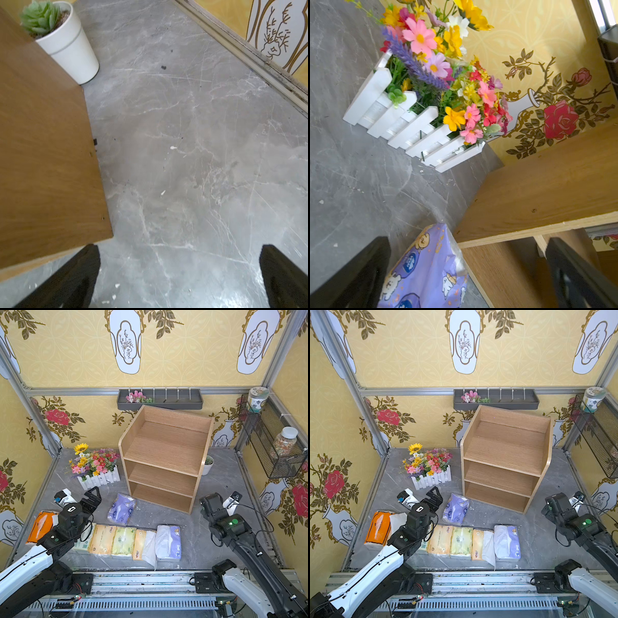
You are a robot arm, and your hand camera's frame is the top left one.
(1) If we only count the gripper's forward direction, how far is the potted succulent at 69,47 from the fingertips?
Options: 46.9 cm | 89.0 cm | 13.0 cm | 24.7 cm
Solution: 24.7 cm
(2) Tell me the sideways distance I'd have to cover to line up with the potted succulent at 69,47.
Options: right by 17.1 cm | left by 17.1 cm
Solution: left by 17.1 cm
